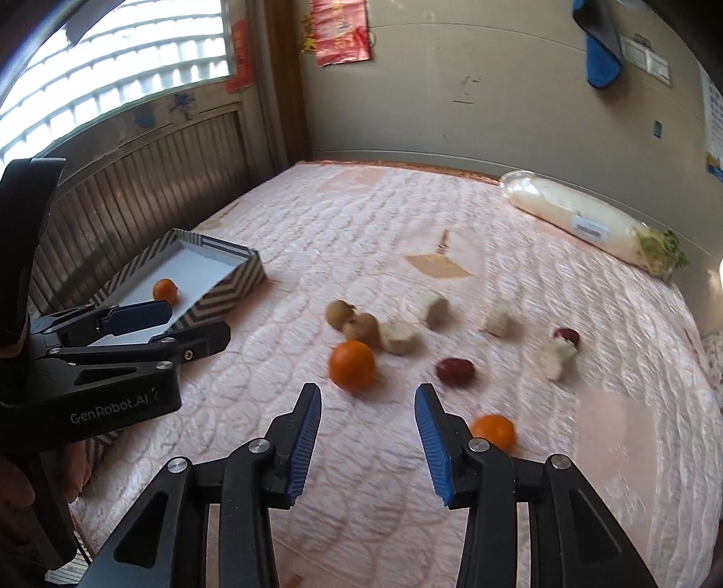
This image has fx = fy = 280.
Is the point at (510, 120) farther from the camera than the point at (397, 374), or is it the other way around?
The point at (510, 120)
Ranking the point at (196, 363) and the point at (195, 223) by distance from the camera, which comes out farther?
The point at (195, 223)
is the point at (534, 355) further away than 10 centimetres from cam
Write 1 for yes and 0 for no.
1
